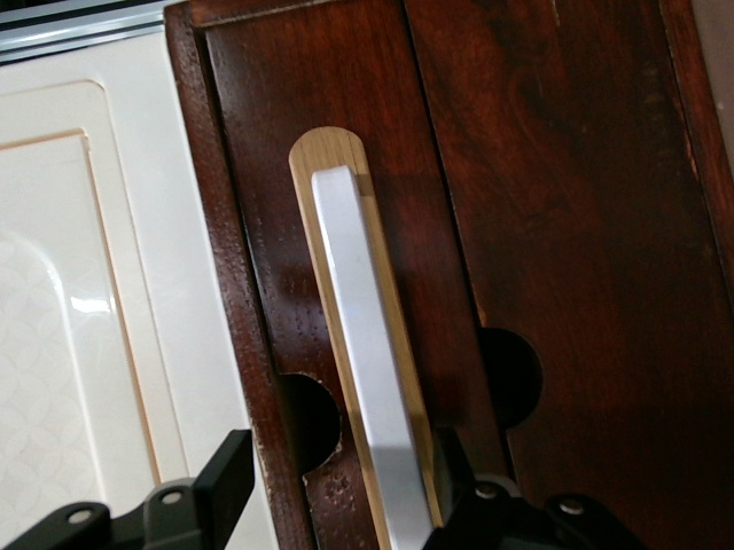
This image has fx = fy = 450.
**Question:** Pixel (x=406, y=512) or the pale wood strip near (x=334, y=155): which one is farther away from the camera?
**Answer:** pale wood strip near (x=334, y=155)

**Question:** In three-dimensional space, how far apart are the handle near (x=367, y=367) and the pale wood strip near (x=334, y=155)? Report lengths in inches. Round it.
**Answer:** 3

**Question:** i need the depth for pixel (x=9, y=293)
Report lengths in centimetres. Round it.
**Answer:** 18

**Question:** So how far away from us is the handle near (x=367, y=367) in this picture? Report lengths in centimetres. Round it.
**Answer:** 14

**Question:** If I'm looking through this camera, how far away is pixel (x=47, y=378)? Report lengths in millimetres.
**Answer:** 175

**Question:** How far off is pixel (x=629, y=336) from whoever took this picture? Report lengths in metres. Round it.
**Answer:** 0.17

